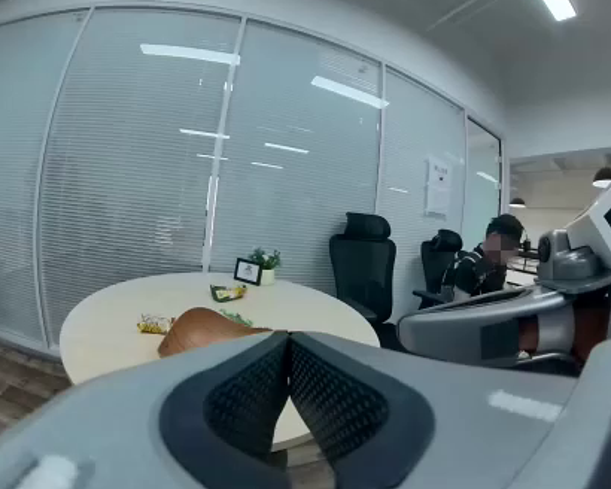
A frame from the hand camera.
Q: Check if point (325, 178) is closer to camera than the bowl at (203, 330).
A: No
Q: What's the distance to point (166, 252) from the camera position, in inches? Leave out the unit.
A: 43.6
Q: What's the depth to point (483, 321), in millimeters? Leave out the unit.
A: 108
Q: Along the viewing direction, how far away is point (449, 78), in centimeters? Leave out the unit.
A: 173.0
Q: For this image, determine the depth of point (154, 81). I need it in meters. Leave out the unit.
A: 0.919
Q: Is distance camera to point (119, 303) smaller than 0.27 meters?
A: No
